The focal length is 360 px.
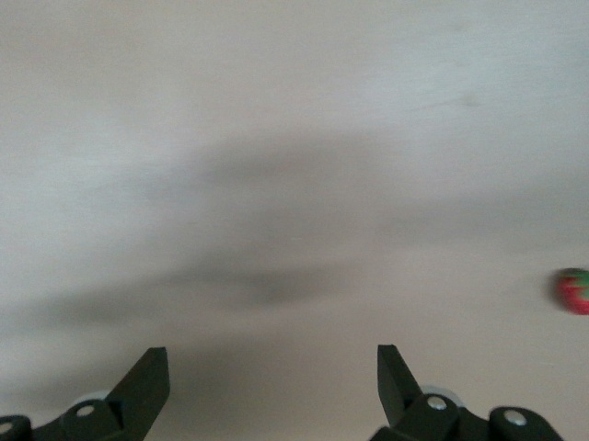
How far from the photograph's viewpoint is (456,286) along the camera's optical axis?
0.279 m

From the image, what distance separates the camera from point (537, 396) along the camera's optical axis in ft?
0.966

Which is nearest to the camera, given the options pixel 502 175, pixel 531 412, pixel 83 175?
pixel 531 412

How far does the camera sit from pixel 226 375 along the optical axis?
33.6 cm

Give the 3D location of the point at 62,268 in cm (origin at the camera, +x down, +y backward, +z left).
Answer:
(4.4, -33.1, 22.0)

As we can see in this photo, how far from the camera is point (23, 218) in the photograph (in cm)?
32.3

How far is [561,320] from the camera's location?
10.79 inches

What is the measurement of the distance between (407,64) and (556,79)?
9.6 cm

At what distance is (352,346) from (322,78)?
22.0 centimetres

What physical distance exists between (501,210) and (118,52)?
0.311 m

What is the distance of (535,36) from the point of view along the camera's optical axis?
0.227 metres

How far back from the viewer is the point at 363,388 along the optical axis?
318mm

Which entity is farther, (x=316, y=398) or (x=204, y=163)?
(x=316, y=398)

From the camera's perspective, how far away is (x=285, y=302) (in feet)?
1.005

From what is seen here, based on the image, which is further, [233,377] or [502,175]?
[233,377]

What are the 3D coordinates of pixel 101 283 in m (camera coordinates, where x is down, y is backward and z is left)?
(0.057, -0.329, 0.182)

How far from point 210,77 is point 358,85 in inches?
4.33

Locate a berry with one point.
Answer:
[575,290]
